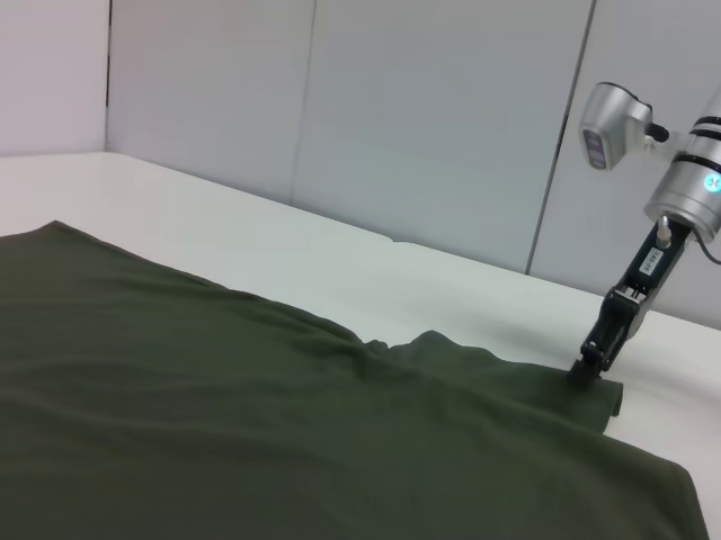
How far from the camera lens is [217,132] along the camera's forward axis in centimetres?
107.7

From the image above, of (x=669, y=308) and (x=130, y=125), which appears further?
(x=130, y=125)

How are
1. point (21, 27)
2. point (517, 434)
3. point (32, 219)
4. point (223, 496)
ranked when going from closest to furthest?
point (223, 496) → point (517, 434) → point (32, 219) → point (21, 27)

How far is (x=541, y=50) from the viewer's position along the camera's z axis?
816 mm

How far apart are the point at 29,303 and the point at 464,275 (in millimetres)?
486

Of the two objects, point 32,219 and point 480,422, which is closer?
point 480,422

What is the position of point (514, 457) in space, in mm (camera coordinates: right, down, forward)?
(107, 121, 456)

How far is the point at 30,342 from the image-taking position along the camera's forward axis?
1.679 feet

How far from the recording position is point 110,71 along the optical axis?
1148 mm

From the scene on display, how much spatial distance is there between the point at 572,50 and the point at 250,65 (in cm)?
46.4

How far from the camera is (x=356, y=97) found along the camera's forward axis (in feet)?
3.107

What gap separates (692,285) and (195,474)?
63.6 cm

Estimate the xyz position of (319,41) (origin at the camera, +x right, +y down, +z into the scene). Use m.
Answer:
(-0.046, -0.324, 0.955)

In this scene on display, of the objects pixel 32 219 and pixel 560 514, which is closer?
pixel 560 514

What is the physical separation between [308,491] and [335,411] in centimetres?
9.2

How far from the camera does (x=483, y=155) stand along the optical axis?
2.879ft

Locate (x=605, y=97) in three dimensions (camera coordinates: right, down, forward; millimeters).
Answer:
(201, -141, 551)

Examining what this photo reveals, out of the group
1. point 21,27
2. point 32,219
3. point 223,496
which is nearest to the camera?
point 223,496

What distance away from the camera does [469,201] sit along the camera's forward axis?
901 millimetres

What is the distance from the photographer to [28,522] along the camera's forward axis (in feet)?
1.112

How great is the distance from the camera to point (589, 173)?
82.0 centimetres

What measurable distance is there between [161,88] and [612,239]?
0.726m

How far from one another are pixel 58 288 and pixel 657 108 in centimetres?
65.1
